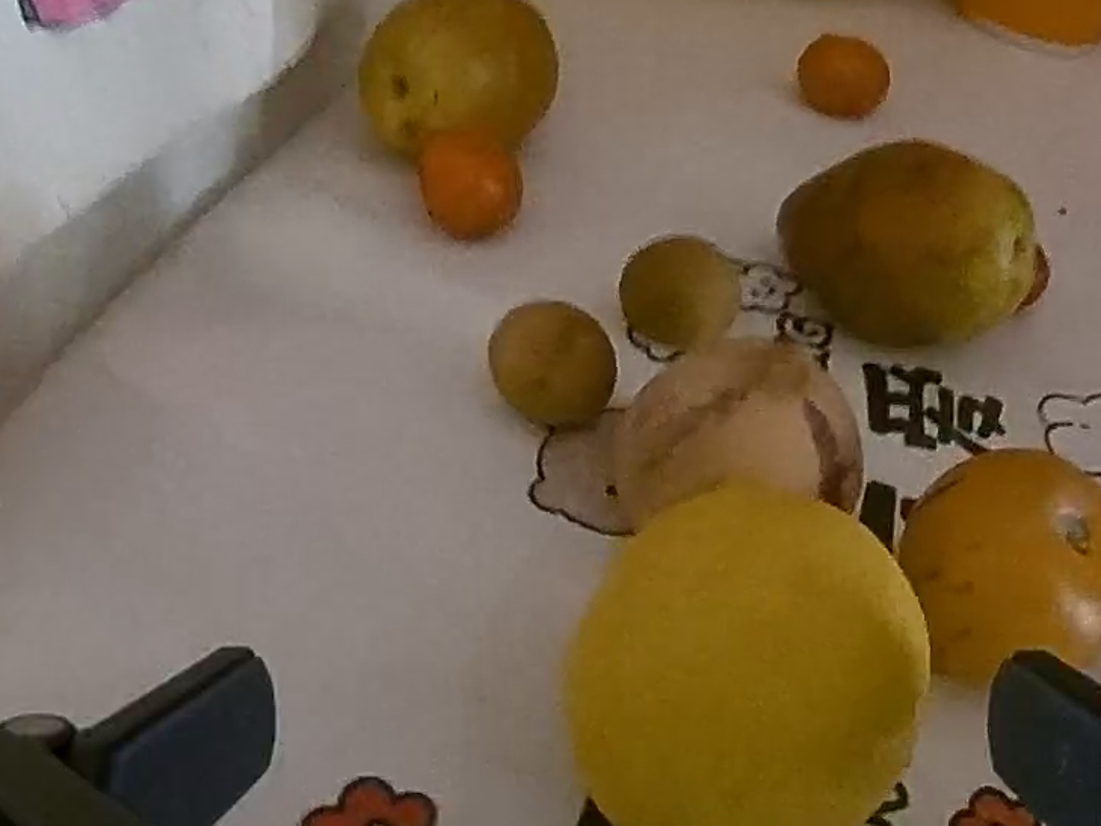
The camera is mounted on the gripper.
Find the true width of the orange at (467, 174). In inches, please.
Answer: 1.0 inches, roughly.
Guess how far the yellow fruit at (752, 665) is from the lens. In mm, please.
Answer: The camera is 144 millimeters from the yellow fruit at (752, 665).
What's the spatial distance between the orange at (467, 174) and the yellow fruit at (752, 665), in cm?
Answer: Estimated: 17.8 centimeters.
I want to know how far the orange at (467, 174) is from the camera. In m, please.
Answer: Estimated at 0.285 meters.
